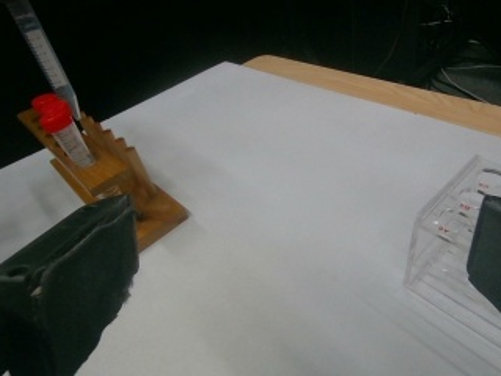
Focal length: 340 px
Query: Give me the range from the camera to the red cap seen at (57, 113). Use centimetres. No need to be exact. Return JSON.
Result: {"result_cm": 27}
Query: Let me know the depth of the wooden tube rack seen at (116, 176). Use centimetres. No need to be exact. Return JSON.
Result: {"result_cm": 27}
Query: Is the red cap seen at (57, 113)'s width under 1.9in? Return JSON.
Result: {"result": true}
